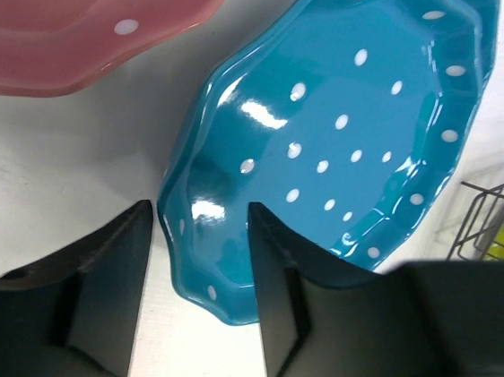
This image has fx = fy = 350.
Ignoring sideways offset, the blue plate at <335, 121> is ahead of the fingertips along the approach axis by 0.055m.
The estimated depth of the pink plate at <30, 21> from the camera is 0.102m.
